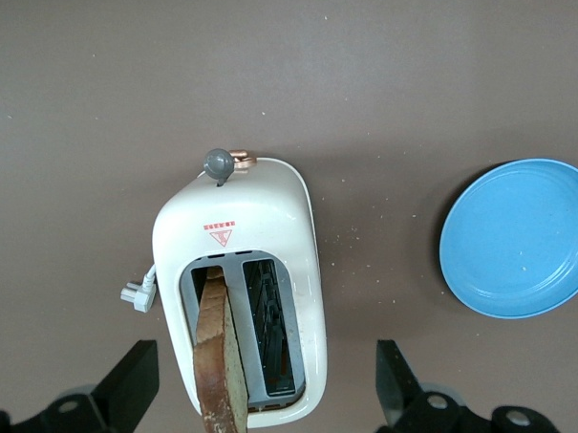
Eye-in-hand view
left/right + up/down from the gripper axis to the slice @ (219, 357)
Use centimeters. left 4 centimeters, down 4 centimeters
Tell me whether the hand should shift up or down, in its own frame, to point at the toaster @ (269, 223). up
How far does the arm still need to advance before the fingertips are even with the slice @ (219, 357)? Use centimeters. ~7 centimeters
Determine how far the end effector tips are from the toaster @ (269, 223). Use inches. ~5 inches
